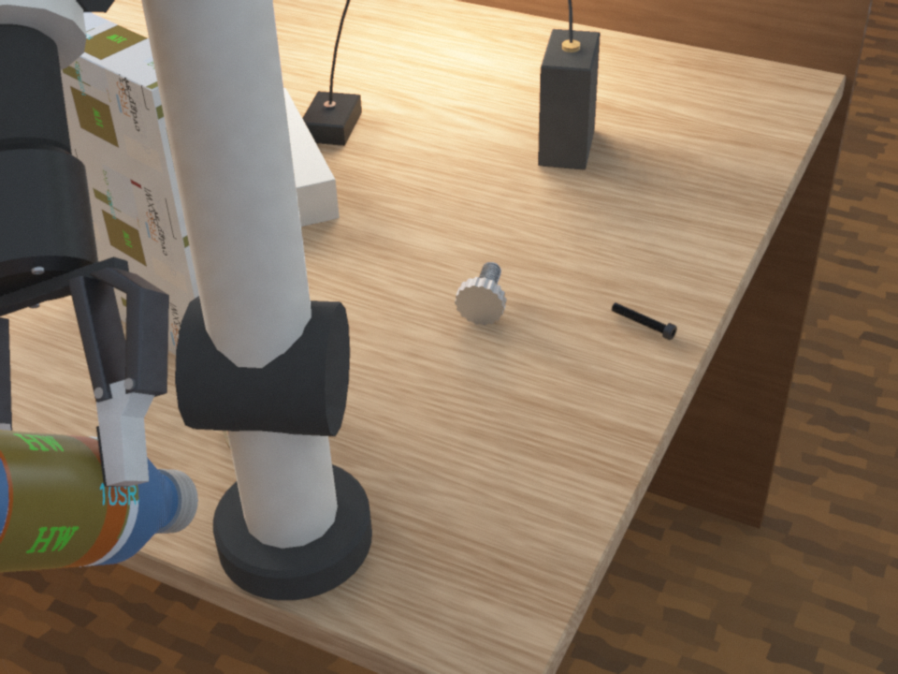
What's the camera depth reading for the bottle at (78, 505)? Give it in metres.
Around 0.48m
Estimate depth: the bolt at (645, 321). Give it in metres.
Around 1.15m
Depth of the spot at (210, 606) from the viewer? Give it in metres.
Around 1.98m
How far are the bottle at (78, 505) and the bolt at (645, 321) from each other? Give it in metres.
Around 0.76m
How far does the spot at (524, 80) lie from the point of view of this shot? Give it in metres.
Around 1.53m
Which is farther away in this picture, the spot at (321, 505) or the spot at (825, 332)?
The spot at (825, 332)
